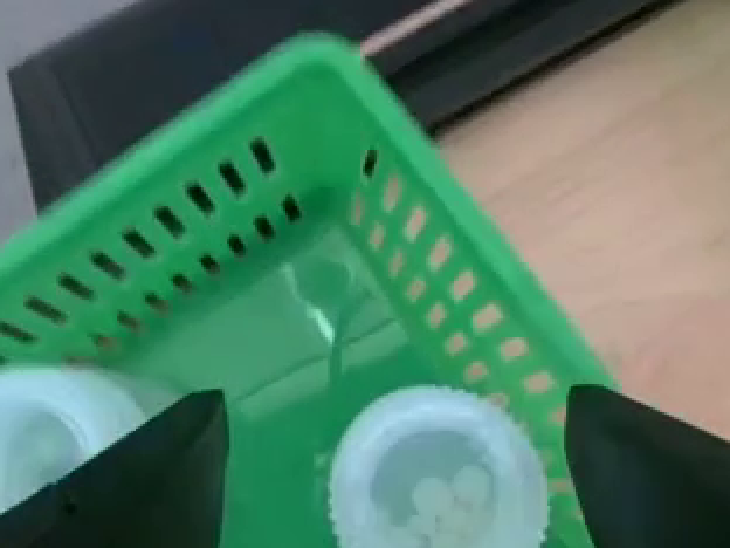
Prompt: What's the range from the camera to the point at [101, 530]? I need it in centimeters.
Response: 6.4

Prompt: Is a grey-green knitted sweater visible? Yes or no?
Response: No

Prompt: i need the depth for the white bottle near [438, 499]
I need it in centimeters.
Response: 10.6

